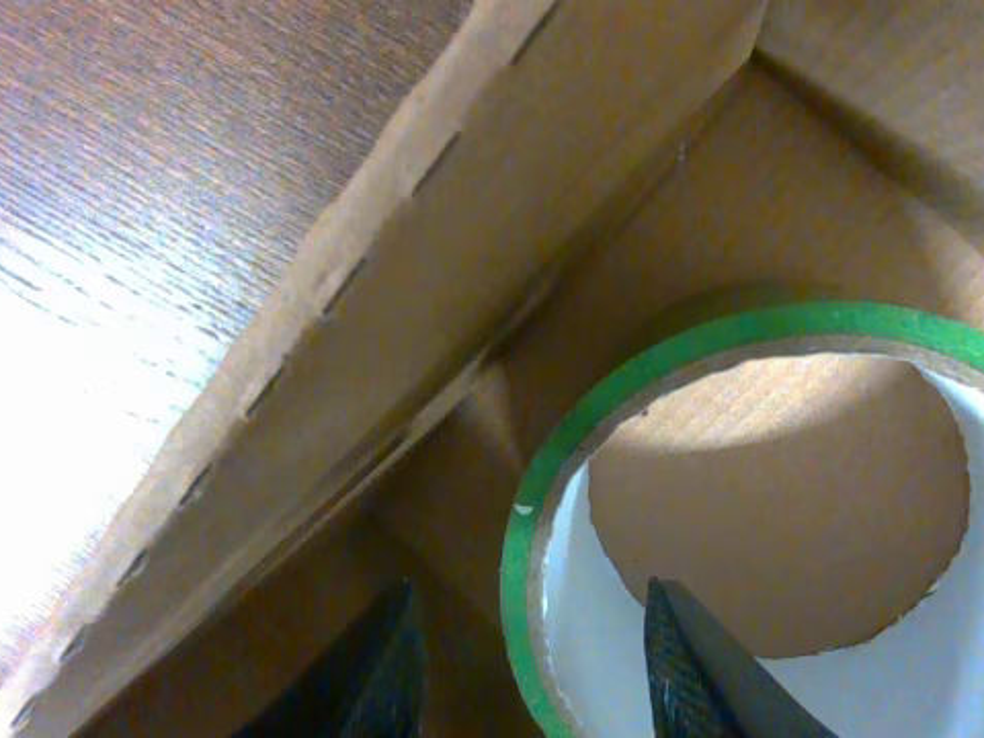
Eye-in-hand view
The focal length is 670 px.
- vertical offset, wrist-cam image, gripper line to the green tape roll at (855, 318)
In inches, please. Answer in JSON. Positive means up.
- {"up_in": 1.7}
- I need to center on the green tape roll at (855, 318). Shift left or right? Answer in JSON.
- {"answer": "right"}
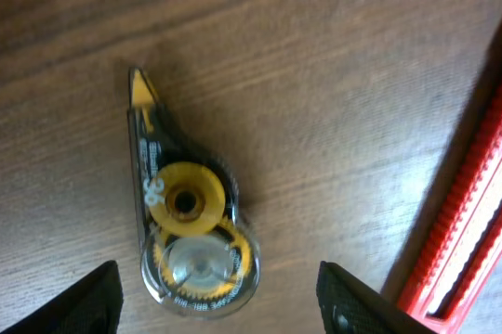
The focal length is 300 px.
- vertical offset, wrist-cam image, gripper line to the red box cutter at (481, 210)
In inches, please. Answer in JSON. Use signs: + is up.
- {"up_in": 0.4}
- I need to center on the red box cutter at (481, 210). Shift left or right? Answer in JSON.
- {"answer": "right"}
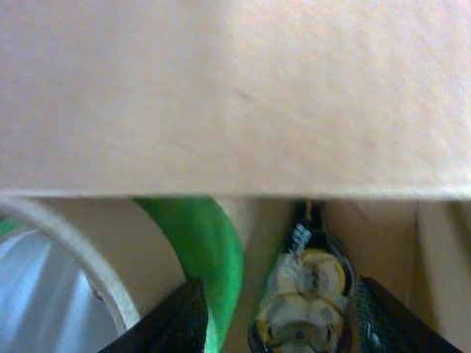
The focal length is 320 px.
- vertical offset, wrist-cam image, gripper line to the white tape roll at (101, 229)
In inches, please. Answer in JSON. Use signs: + is up.
- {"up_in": 1.0}
- I need to center on the white tape roll at (101, 229). Shift left or right? Answer in JSON.
- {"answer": "left"}
